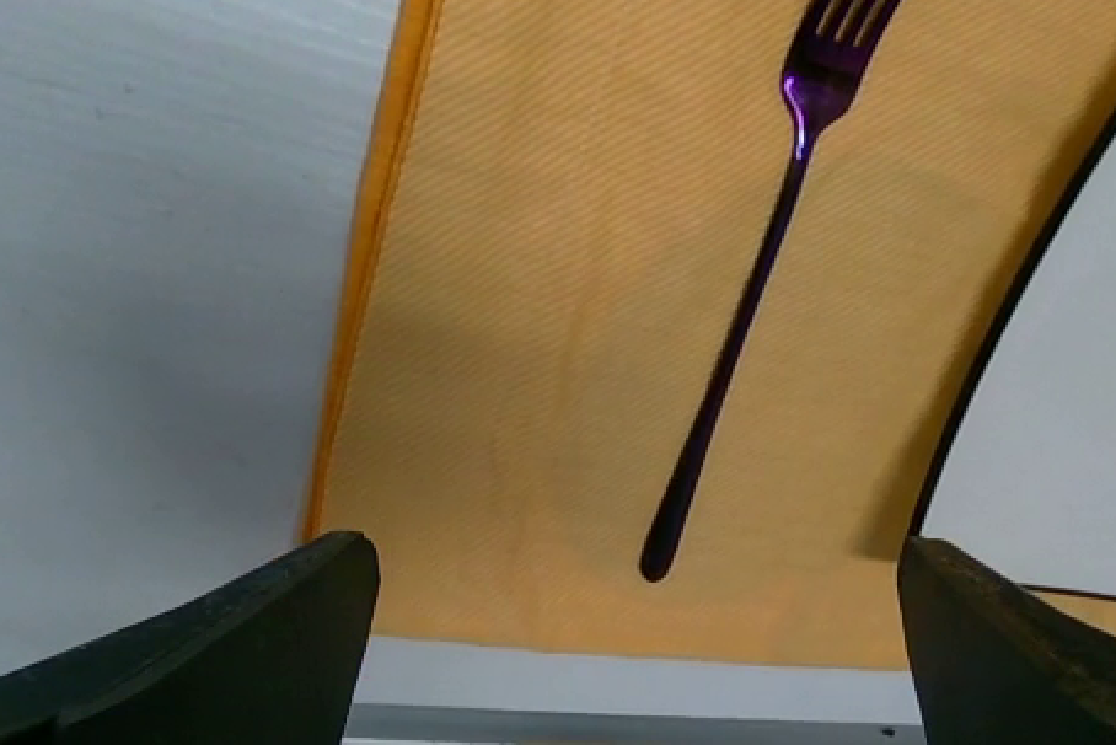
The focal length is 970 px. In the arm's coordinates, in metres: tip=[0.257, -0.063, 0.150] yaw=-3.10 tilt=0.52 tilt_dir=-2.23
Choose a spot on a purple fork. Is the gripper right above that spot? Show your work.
Purple fork: at (841, 28)
Spot straight below the gripper: (480, 288)
Error right in the image ≈ 0.100 m
Error up in the image ≈ 0.063 m
Image right, in the arm's axes = (cos(yaw), sin(yaw)) = (cos(-3.10), sin(-3.10)) = (-0.999, -0.042)
Image up, in the arm's axes = (-sin(yaw), cos(yaw)) = (0.042, -0.999)
Move = error right * image right + error up * image up = 0.100 * (-0.999, -0.042) + 0.063 * (0.042, -0.999) = (-0.097, -0.067) m
Goal = tip + move = (0.257, -0.063) + (-0.097, -0.067) = (0.160, -0.130) m
Distance to move = sqrt((-0.097)^2 + (-0.067)^2) = 0.118 m
Lined up (within 0.02 m)? 0.118 >= 0.02, so no
